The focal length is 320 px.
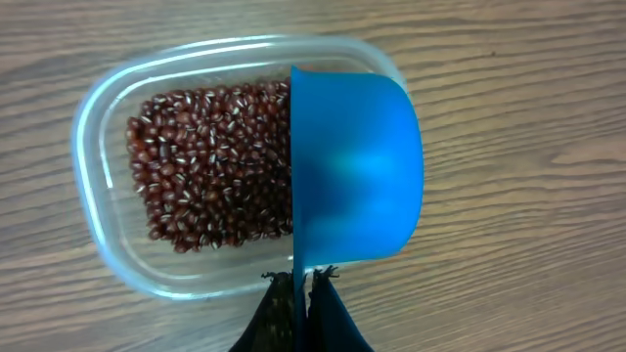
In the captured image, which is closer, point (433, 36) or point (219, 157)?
point (219, 157)

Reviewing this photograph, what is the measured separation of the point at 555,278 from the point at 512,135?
0.139m

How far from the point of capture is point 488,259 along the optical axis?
0.874 ft

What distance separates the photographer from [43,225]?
19.7 centimetres

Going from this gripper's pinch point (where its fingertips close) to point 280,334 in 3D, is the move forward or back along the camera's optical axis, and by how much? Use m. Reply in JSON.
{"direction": "back", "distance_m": 0.036}

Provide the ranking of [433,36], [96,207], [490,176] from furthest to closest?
[490,176], [433,36], [96,207]

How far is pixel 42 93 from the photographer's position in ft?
0.621

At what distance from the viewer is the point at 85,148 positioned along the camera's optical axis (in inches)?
5.25

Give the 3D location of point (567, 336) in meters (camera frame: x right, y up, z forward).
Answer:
(0.239, -0.151, 0.292)

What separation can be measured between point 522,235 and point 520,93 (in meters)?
0.120

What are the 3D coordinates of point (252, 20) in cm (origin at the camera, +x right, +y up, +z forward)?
(-3.8, 10.2, 20.9)

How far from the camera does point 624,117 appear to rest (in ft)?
0.917

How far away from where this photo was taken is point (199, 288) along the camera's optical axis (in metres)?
0.220

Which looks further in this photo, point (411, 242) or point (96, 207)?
point (411, 242)

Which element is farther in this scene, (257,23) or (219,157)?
(257,23)

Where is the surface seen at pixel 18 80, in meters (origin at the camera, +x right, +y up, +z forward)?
(-0.173, 0.056, 0.186)

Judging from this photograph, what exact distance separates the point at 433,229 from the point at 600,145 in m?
0.174

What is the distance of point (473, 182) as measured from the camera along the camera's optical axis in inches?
10.06

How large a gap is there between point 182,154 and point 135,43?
0.291ft

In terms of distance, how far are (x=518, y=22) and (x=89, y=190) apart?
0.312 m

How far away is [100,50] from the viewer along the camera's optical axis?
0.193 m

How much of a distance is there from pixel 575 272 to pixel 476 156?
0.153 metres

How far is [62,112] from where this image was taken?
0.192 metres

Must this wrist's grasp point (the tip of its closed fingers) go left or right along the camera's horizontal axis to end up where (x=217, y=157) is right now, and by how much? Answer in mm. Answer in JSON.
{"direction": "left", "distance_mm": 50}

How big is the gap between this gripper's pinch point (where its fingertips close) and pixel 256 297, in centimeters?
15.0

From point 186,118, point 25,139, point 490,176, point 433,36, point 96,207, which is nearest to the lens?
point 96,207

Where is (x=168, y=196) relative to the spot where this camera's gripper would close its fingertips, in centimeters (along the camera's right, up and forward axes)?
(-7.4, 2.4, 7.1)
